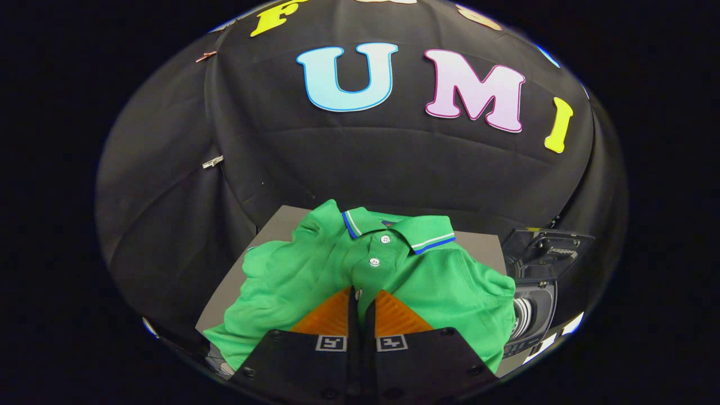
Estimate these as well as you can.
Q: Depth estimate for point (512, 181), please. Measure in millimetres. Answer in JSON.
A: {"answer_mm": 576}
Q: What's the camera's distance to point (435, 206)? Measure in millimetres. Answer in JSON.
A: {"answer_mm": 753}
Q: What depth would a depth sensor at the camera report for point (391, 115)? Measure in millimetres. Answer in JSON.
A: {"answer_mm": 538}
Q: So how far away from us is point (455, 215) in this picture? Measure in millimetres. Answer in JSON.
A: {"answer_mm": 761}
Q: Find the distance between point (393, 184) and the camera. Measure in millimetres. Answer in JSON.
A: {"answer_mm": 720}
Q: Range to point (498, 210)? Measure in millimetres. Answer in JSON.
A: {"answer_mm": 687}
